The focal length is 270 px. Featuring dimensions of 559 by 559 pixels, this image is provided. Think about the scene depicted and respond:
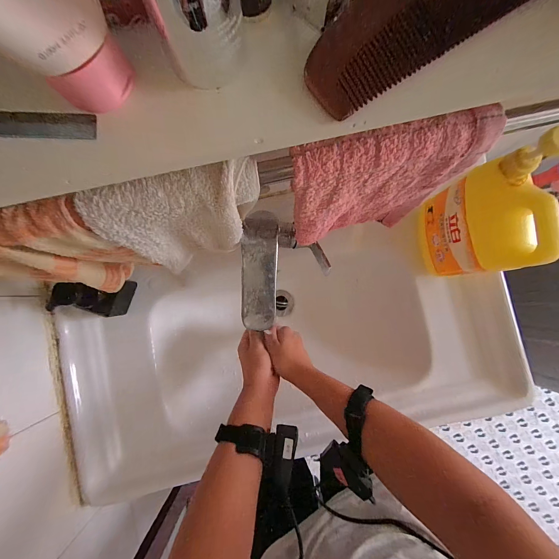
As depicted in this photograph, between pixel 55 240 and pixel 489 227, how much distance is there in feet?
1.58

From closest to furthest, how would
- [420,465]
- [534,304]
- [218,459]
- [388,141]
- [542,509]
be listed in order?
[388,141]
[420,465]
[218,459]
[534,304]
[542,509]

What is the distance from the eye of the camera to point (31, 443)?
1.298ft

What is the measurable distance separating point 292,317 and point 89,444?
44.8 cm

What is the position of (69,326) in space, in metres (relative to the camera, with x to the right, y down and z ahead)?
(-0.373, 0.083, 0.477)

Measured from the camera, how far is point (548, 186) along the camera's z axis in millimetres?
511

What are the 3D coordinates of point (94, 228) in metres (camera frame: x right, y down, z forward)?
(-0.144, -0.040, 0.209)

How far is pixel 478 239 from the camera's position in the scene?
14.42 inches

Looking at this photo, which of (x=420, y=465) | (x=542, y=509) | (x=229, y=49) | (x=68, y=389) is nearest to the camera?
(x=229, y=49)

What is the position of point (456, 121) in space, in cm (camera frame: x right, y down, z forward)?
(13.7, -12.2, 20.8)

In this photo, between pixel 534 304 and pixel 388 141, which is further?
pixel 534 304

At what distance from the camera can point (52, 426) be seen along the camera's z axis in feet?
1.43

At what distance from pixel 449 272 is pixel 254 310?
347mm

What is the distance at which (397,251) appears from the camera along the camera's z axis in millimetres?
524

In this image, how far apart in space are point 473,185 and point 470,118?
196 mm

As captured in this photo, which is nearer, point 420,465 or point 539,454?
point 420,465

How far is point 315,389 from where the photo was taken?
0.42m

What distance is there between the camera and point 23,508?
371 millimetres

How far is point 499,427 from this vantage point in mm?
1132

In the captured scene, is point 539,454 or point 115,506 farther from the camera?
point 539,454

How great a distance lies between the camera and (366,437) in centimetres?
34.3

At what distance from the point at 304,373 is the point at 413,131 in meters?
0.35

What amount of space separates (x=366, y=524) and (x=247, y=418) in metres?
0.26
